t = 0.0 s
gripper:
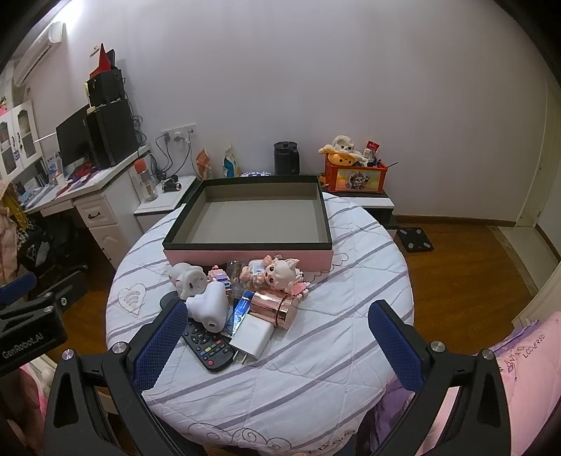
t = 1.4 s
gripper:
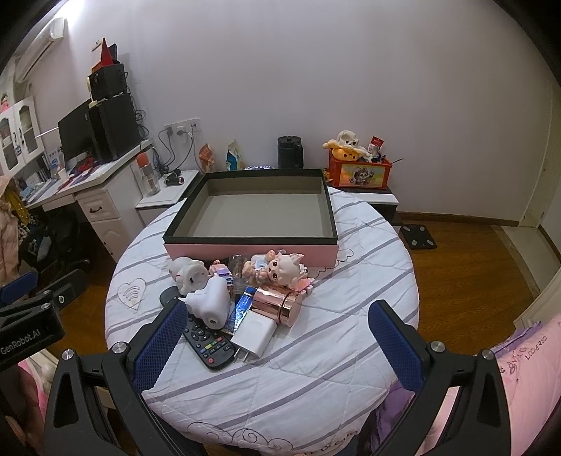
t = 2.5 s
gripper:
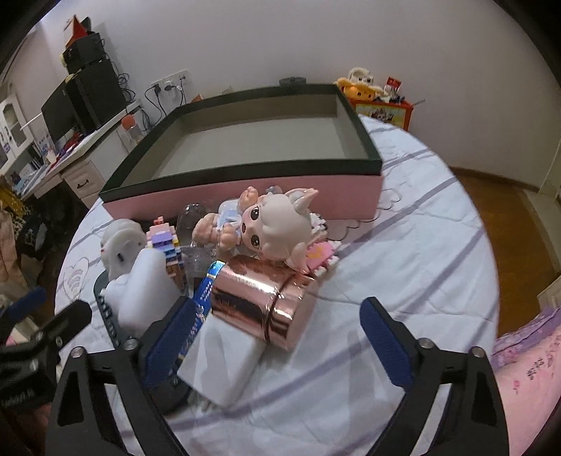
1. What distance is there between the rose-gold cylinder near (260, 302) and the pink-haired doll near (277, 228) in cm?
approx. 3.9 cm
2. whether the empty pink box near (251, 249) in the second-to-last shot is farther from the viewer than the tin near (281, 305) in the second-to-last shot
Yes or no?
yes
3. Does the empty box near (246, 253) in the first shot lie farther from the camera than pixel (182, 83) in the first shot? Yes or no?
no
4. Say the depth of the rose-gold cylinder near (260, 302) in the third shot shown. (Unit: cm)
approx. 10.8 cm
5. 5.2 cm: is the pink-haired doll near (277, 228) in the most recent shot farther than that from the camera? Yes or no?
yes
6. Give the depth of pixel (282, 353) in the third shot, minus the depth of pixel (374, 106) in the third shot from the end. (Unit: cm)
-86.2 cm
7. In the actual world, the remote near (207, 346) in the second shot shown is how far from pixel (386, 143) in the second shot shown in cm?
approx. 137.3 cm
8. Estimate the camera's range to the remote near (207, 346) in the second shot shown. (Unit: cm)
approx. 23.5 cm
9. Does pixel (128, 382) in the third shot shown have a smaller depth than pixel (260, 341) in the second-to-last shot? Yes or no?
yes
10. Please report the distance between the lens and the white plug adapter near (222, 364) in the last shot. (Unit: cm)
approx. 10.7 cm
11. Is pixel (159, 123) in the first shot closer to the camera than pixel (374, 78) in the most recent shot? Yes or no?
no
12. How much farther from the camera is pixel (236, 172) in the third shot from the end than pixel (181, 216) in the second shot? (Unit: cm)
82.1 cm
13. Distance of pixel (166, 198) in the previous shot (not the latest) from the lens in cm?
approx. 106.5 cm
